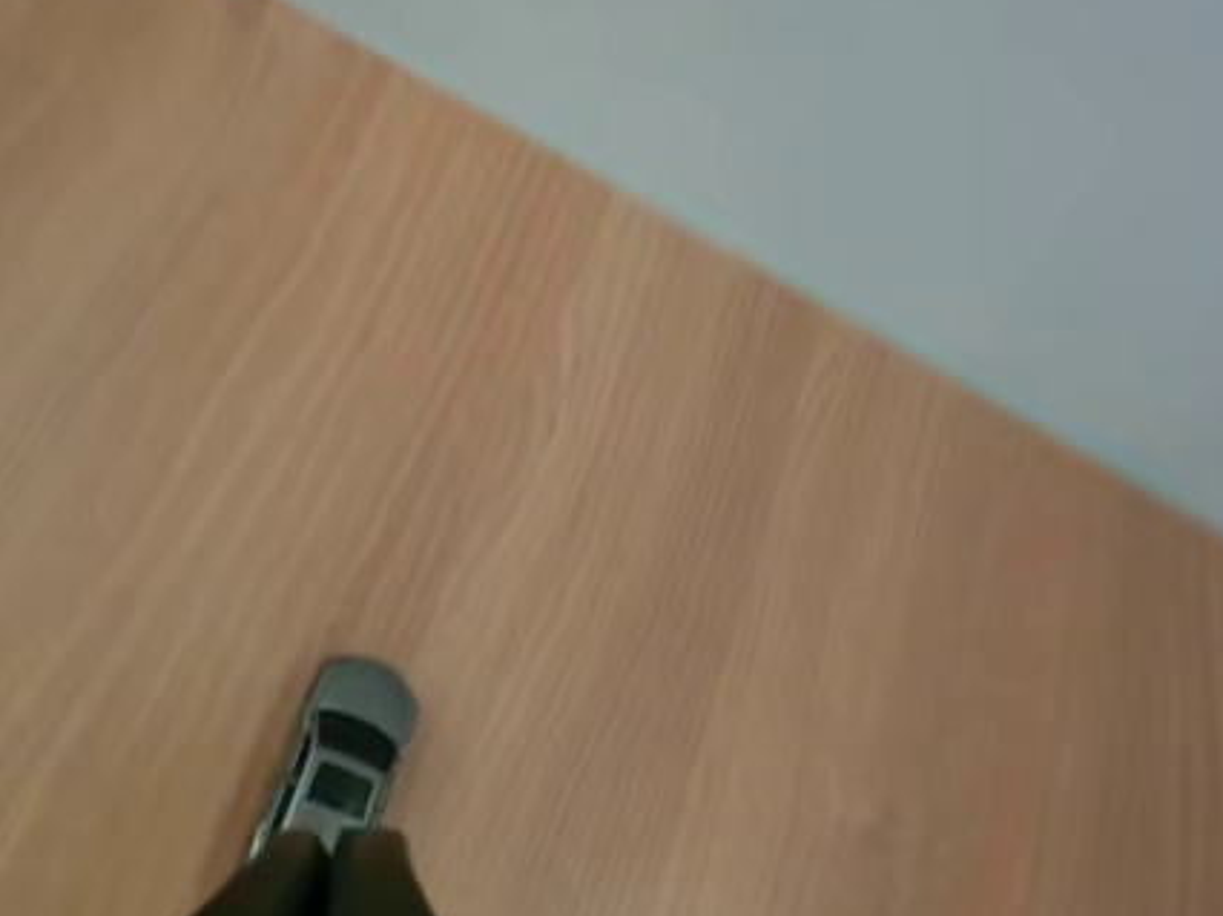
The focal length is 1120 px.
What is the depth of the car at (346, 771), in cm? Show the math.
Real size ≈ 2.3 cm
Opposite edges: (297, 752), (390, 789)
Apparent size = √((390 − 297)² + (789 − 752)²) = 100 px
Distance from the camera = focal length × real size / apparent size = 1120 × 2.3 / 100 = 25.8 cm
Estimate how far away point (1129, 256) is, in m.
0.326
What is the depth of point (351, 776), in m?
0.254
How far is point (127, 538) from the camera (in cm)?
27.8
